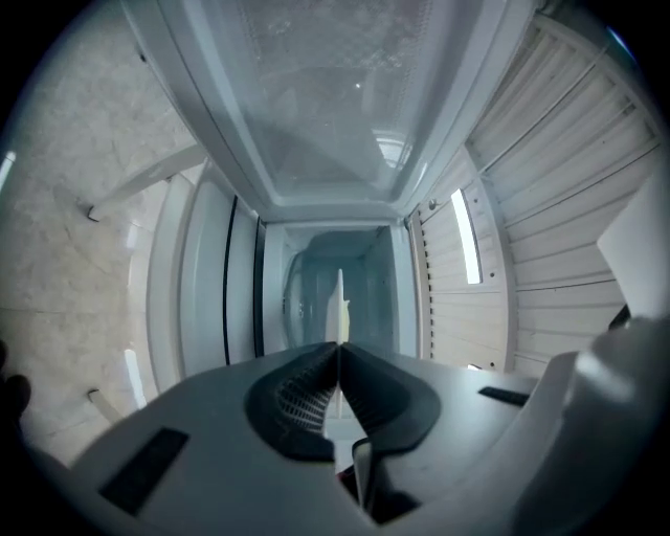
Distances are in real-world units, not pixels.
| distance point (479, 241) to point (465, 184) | 0.83 m |
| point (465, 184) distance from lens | 1.69 m |
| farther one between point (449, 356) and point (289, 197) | point (449, 356) |
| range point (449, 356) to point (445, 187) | 2.80 m |
